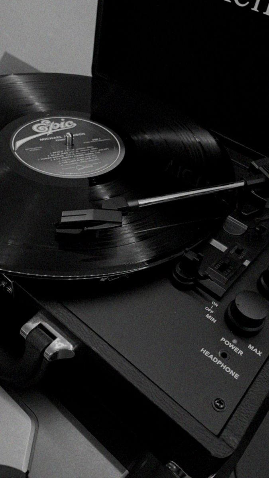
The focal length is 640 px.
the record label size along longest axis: 4 in
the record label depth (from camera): 22 in
